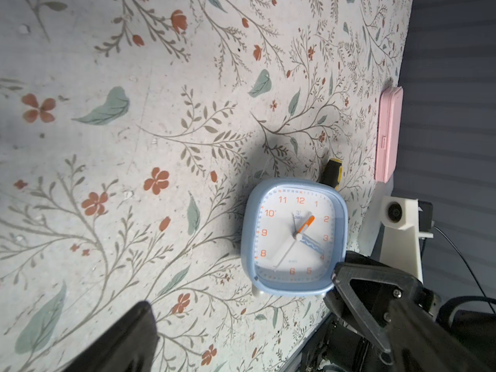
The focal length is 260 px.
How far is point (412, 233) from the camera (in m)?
0.265
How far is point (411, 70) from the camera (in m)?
0.689
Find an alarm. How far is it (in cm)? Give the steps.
Pixel: (294, 232)
Endpoints: (241, 235), (347, 239)
Apparent size = sqrt((347 - 241)**2 + (239 - 235)**2) = 106 px
Physical size ~ 9.1 cm
Depth = focal length * physical size / apparent size = 260 * 9.1 / 106 = 22.3 cm
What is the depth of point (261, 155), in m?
0.249
